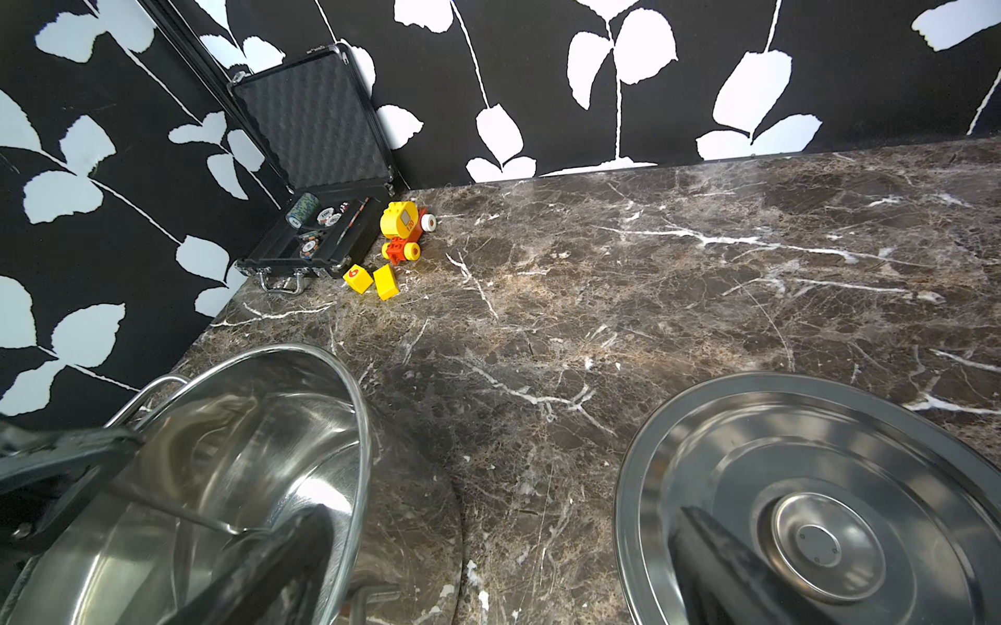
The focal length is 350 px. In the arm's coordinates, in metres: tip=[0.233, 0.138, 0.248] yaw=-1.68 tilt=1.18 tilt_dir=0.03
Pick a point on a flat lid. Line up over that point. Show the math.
Flat lid: at (812, 475)
Spot straight below the gripper: (592, 593)
Error right in the image: about 0.171 m
Error up in the image: about 0.064 m
Image right, in the arm's axes = (cos(yaw), sin(yaw)) = (cos(-1.68), sin(-1.68)) = (-0.109, -0.994)
Image up, in the arm's axes = (-sin(yaw), cos(yaw)) = (0.994, -0.109)
Move = error right * image right + error up * image up = 0.171 * (-0.109, -0.994) + 0.064 * (0.994, -0.109) = (0.045, -0.177) m
Goal = tip + move = (0.233, 0.138) + (0.045, -0.177) = (0.278, -0.039) m
Length of the move = sqrt(0.045^2 + (-0.177)^2) = 0.183 m
Lined up before the move (within 0.02 m)? 0.183 >= 0.02, so no
